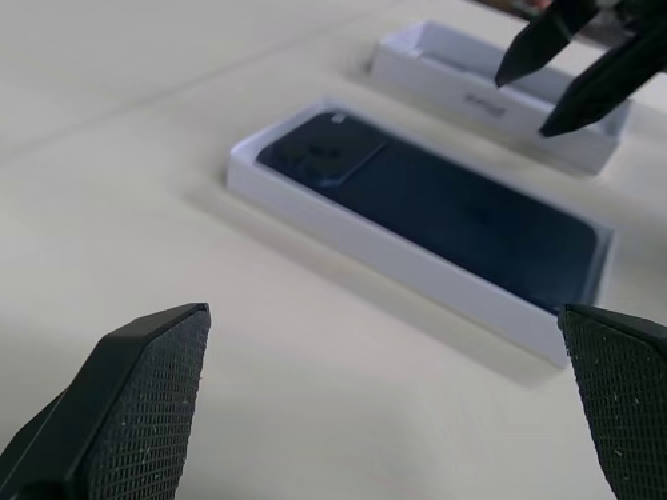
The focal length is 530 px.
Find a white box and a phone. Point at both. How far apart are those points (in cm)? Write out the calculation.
White box: pixel (454, 83), depth ~ 36.5 cm
Phone: pixel (339, 159), depth ~ 25.1 cm
Difference in the image plane ~ 11.2 cm
Depth difference = 36.5 - 25.1 = 11.4 cm
Straight-line distance = sqrt(difference in the image plane**2 + depth difference**2) = sqrt(11.2**2 + 11.4**2) = 16.0 cm
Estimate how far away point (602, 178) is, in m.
0.34
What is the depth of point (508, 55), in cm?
33.9
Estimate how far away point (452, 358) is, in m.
0.20
